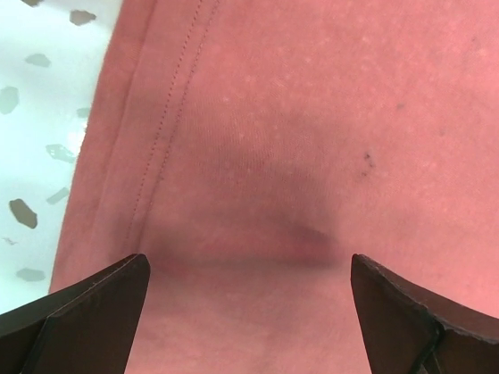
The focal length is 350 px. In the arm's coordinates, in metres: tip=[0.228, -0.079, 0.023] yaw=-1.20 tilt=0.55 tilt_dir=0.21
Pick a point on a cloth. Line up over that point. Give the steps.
Cloth: pixel (280, 132)
Where the gripper would land: (246, 246)
Error right in the picture ≈ 0.015 m
Error up in the picture ≈ 0.052 m
Picture right, in the arm's axes = (cos(yaw), sin(yaw)) = (cos(-1.20), sin(-1.20)) = (0.362, -0.932)
Picture up, in the arm's axes = (-sin(yaw), cos(yaw)) = (0.932, 0.362)
Move = error right × picture right + error up × picture up = 0.015 × (0.362, -0.932) + 0.052 × (0.932, 0.362) = (0.054, 0.005) m
New position = tip + move = (0.228, -0.079) + (0.054, 0.005) = (0.282, -0.074) m
Distance to move = √(0.054² + 0.005²) = 0.054 m
Lined up before moving (within 0.02 m)? 0.054 ≥ 0.02, so no
